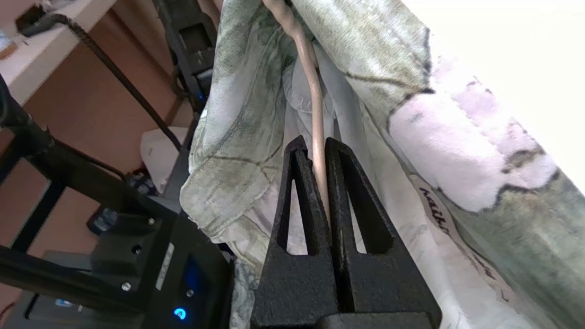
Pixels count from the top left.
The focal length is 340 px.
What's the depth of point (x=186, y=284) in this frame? 36.0 centimetres.
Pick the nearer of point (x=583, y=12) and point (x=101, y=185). Point (x=101, y=185).
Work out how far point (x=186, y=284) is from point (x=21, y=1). 134.4 centimetres.
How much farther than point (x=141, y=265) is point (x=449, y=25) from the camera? 32.1 centimetres.
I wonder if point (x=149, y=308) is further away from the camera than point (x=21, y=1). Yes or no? No.
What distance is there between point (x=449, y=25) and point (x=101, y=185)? 60.6 centimetres.
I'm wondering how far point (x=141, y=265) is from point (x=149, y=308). 3.6 centimetres.
